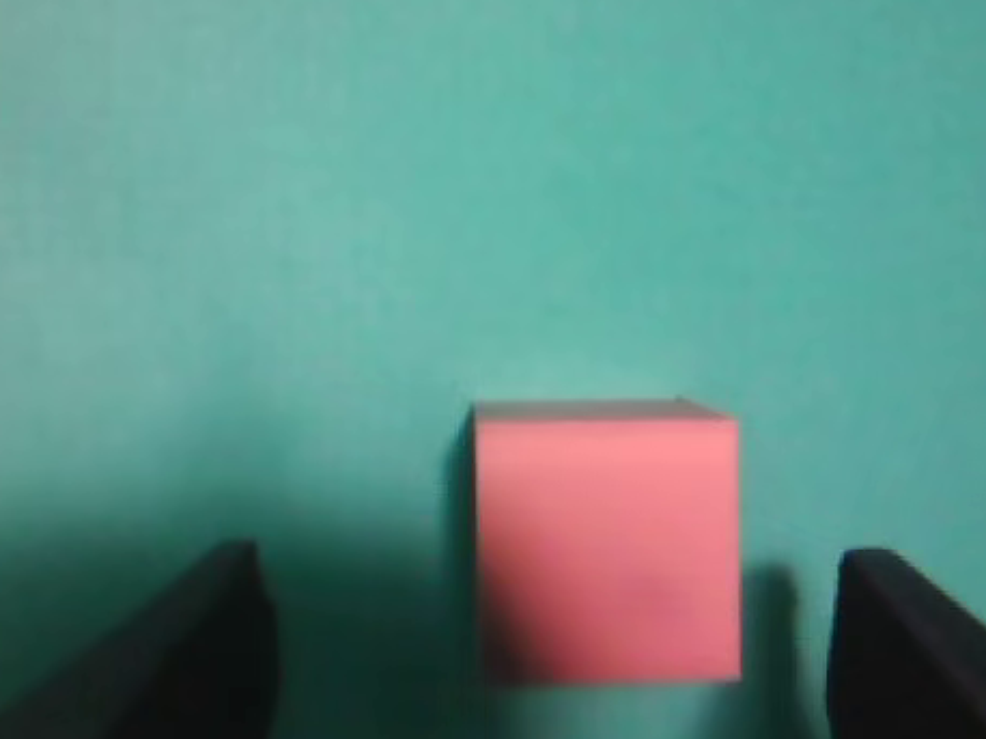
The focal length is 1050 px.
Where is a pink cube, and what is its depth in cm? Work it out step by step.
Pixel: (608, 498)
Endpoints: (479, 544), (740, 539)
Size in pixels = sqrt((740 - 479)^2 + (544 - 539)^2) = 261 px
Physical size ≈ 3.0 cm
Depth = focal length * physical size / size in pixels = 1050 * 3.0 / 261 = 12.1 cm
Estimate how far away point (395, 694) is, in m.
0.148
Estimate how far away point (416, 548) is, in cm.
14.8
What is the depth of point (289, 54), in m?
0.148
